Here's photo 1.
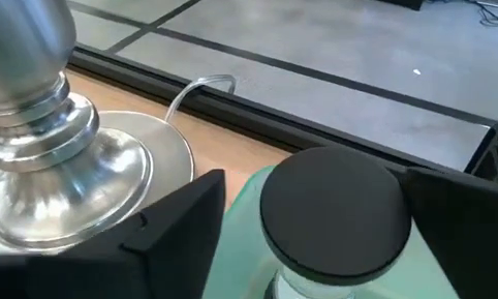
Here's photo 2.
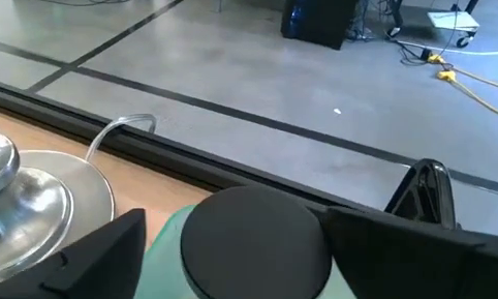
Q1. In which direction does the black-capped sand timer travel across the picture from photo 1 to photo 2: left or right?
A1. left

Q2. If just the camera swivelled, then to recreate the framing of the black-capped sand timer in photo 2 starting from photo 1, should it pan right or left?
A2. right

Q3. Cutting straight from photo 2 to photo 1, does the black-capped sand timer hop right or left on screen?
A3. right

